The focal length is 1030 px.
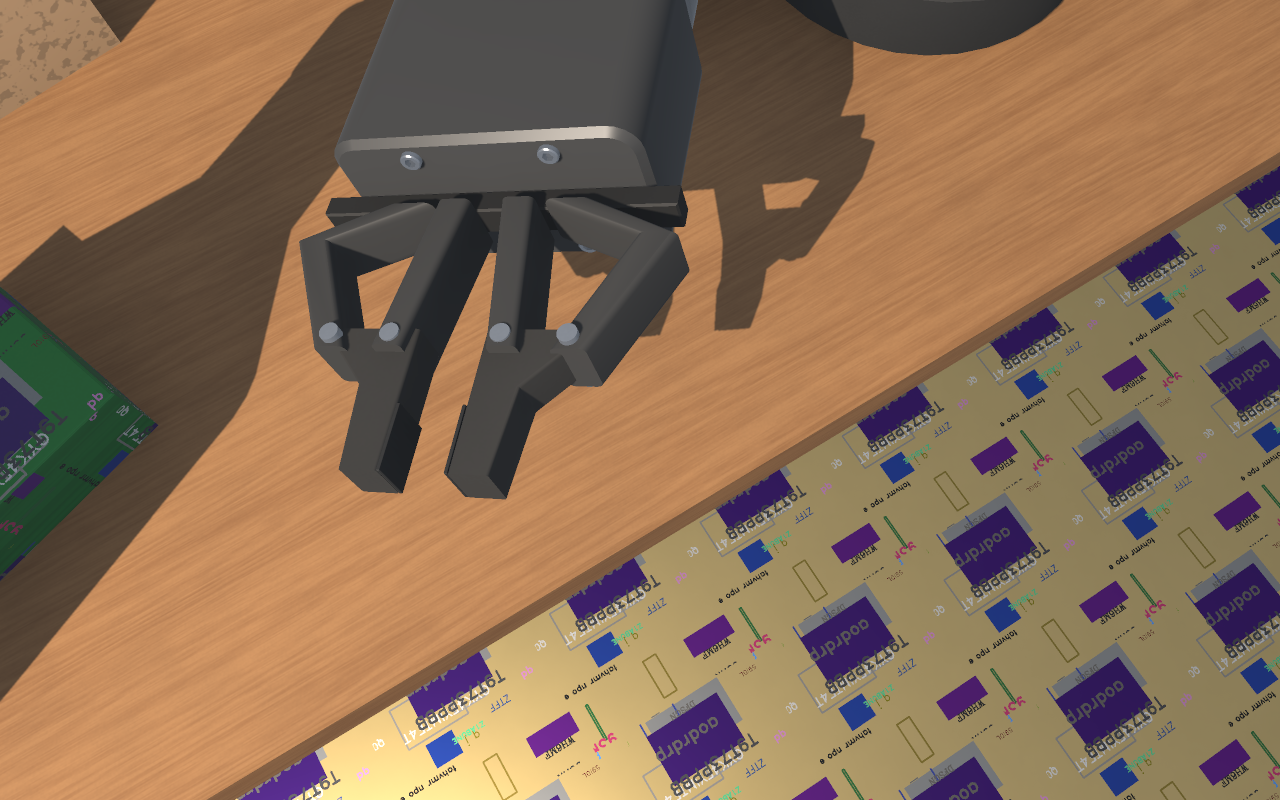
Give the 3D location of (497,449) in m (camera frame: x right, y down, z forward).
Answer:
(-0.028, 0.010, 0.205)

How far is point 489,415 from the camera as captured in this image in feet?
0.69

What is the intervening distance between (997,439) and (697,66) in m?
1.14

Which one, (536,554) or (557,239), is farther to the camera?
(536,554)

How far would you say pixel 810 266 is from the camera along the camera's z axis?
34.1 cm

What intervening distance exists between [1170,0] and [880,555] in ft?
3.13

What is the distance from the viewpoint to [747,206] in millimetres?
348

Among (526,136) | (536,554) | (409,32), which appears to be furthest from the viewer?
(536,554)

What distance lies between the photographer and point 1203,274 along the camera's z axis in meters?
1.39

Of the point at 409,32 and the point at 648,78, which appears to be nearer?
the point at 648,78

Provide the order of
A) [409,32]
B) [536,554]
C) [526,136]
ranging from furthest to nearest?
[536,554]
[409,32]
[526,136]

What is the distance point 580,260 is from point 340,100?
4.15 inches

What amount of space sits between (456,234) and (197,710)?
162mm

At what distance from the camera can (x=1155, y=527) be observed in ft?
4.19

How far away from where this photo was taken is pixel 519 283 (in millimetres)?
222

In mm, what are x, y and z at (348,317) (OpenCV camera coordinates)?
(-67, -19, 237)

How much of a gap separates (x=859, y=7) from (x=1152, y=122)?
11.1 cm

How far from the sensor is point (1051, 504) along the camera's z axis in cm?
128.6

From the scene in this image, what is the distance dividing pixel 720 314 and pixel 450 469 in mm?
150

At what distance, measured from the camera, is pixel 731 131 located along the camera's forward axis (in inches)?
14.08

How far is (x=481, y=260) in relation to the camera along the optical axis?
248 millimetres

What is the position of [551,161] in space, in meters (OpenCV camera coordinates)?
(-0.020, -0.053, 0.229)

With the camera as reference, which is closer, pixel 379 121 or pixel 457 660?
pixel 379 121
